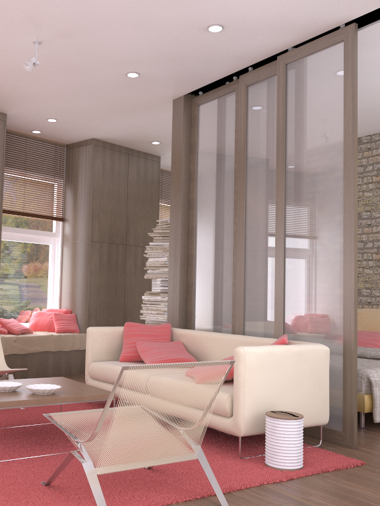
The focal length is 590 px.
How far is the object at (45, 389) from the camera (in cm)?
401.5
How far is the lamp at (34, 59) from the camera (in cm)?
503.1
